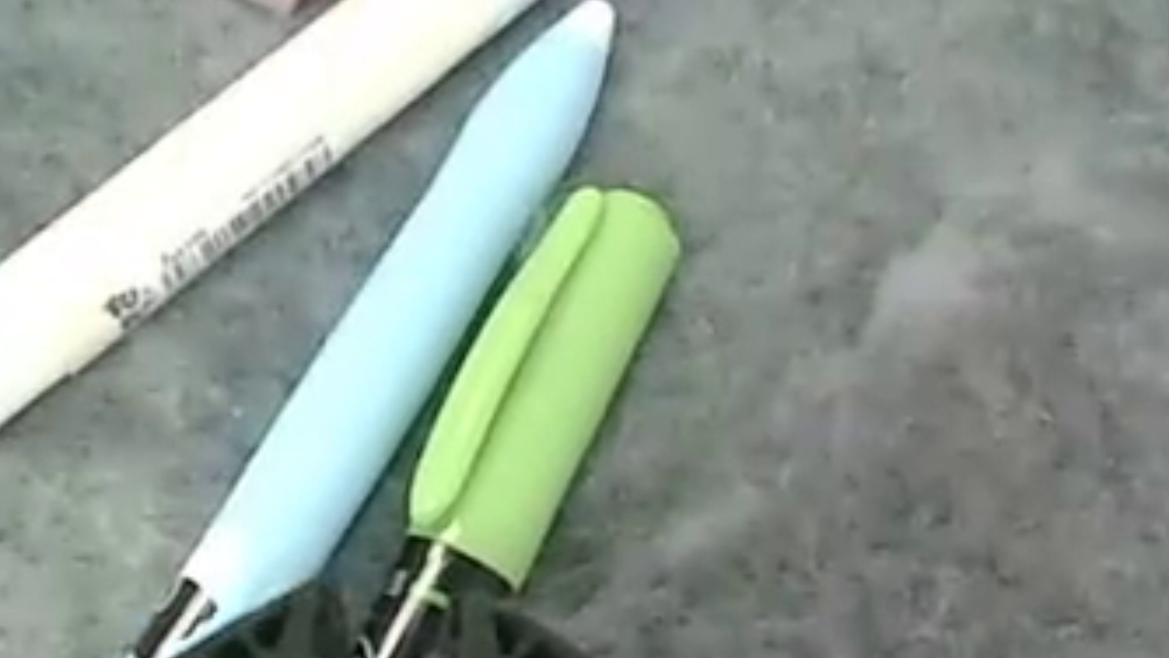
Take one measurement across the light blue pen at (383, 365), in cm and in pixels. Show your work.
True size: about 1.1 cm
Opposite edges: (334, 335), (429, 394)
Apparent size = sqrt((429 - 334)^2 + (394 - 335)^2) = 112 px
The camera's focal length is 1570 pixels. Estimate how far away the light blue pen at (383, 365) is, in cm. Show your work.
Depth = focal length * true size / apparent size = 1570 * 1.1 / 112 = 15.4 cm
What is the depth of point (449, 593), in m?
0.15
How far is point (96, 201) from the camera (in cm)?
15.0
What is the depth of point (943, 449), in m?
0.17
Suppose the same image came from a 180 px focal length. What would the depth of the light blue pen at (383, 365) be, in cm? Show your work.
Depth = focal length * true size / apparent size = 180 * 1.1 / 112 = 1.8 cm
